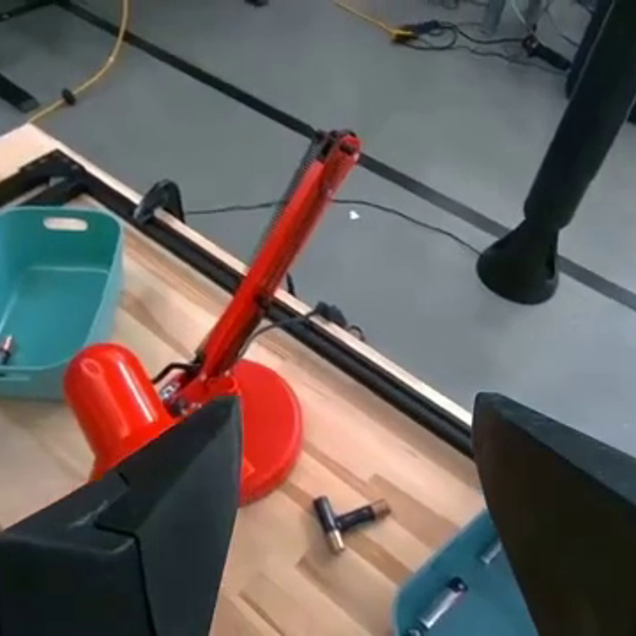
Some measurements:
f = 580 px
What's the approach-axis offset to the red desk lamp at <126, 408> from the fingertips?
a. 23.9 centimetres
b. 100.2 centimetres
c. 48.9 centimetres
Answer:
a.
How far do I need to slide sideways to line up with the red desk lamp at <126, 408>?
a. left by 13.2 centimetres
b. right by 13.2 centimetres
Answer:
a.
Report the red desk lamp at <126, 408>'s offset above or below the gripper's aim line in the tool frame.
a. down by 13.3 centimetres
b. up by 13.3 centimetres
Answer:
a.
